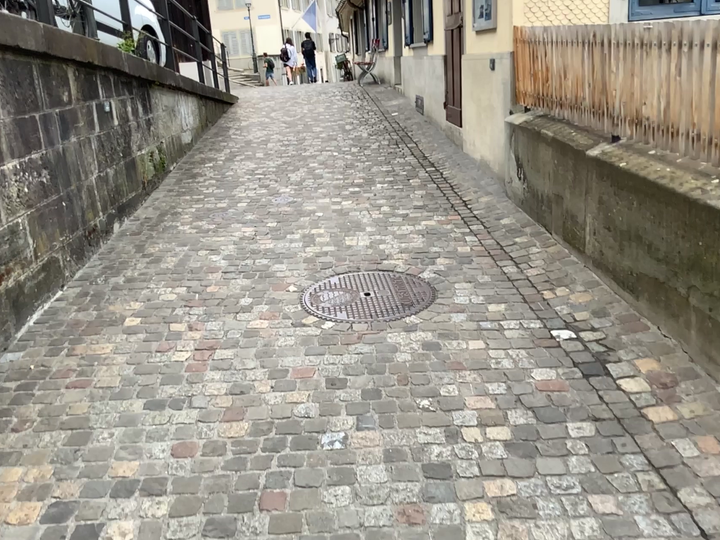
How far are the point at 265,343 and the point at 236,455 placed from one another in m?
0.90

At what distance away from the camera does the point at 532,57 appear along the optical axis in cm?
458

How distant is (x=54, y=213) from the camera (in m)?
3.79

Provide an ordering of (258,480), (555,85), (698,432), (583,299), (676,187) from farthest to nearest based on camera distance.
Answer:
(555,85), (583,299), (676,187), (698,432), (258,480)

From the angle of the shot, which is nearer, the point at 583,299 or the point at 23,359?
the point at 23,359

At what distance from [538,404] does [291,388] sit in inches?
39.3

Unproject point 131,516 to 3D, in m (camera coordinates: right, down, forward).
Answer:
(-0.71, 0.77, 2.10)

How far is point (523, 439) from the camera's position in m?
2.42

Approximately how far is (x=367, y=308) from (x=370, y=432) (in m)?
1.16

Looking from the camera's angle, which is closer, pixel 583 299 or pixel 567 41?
pixel 583 299

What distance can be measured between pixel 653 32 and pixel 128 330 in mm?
2869

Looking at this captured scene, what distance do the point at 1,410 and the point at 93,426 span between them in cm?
46

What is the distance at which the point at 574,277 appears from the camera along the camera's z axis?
150 inches

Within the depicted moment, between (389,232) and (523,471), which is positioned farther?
(389,232)

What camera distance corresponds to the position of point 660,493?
2.13m

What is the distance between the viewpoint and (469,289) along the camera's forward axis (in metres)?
3.75

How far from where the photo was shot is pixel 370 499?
2139mm

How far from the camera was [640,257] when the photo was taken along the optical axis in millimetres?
3181

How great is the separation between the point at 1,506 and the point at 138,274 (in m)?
2.22

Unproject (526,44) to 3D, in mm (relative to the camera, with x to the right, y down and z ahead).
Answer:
(1138, -1543, 4627)

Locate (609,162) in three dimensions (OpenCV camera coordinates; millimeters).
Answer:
(1257, -543, 3433)

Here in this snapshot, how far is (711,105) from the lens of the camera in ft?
8.72

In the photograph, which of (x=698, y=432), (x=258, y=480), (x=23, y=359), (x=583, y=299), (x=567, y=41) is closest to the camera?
(x=258, y=480)
